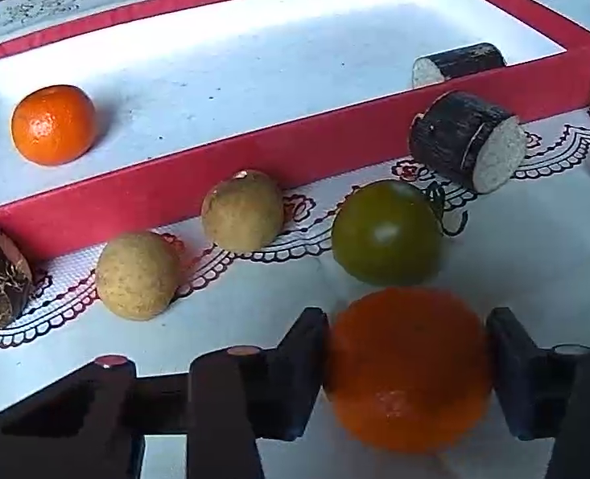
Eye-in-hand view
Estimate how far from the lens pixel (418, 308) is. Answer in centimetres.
13.5 cm
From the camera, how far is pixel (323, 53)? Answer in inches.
13.1 in
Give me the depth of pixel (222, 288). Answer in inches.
8.0 in
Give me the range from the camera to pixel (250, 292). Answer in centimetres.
20.0 cm
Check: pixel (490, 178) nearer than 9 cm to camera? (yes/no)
no
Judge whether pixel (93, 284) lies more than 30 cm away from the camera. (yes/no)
no
